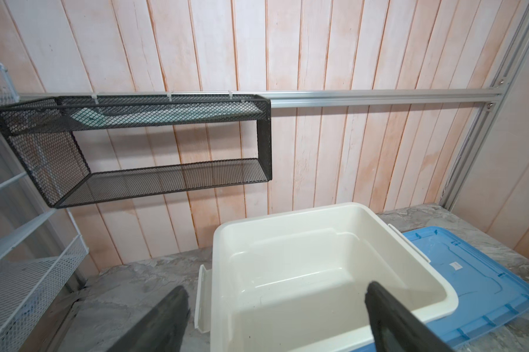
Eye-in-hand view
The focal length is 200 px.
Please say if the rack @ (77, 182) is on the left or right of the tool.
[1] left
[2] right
1
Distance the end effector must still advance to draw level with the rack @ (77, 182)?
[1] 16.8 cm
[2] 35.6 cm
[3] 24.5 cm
3
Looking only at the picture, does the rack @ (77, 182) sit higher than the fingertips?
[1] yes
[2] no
1
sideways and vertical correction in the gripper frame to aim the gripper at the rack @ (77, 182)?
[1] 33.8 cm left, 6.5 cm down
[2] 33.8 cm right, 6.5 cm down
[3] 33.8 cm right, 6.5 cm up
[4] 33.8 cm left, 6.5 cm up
1
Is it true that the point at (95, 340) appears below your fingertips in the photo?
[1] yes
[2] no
1
